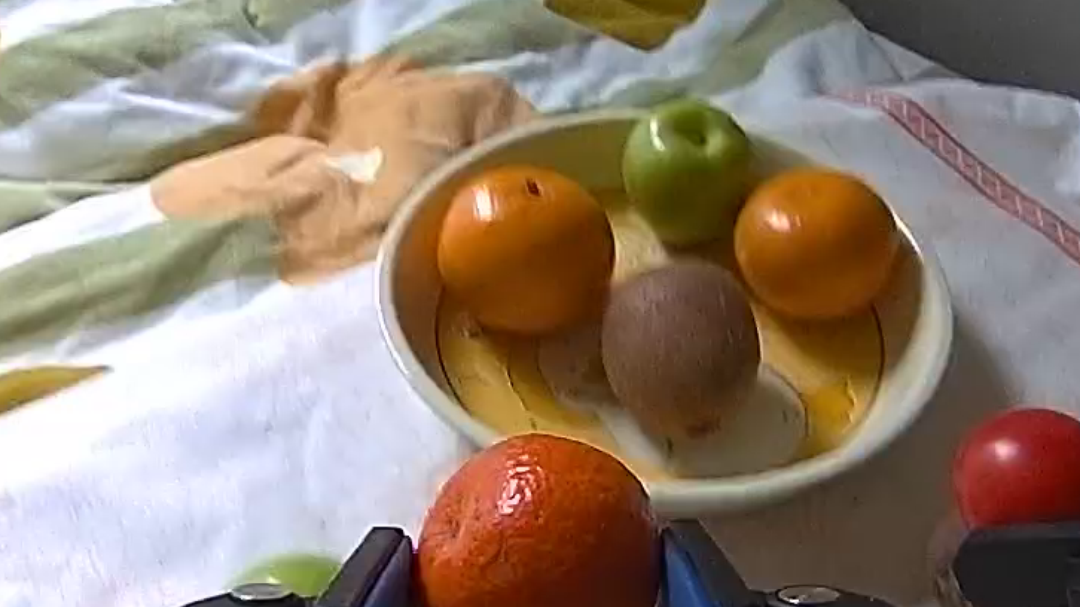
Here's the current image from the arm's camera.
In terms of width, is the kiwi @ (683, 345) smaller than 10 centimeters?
yes
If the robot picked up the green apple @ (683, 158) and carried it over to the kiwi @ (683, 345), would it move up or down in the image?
down
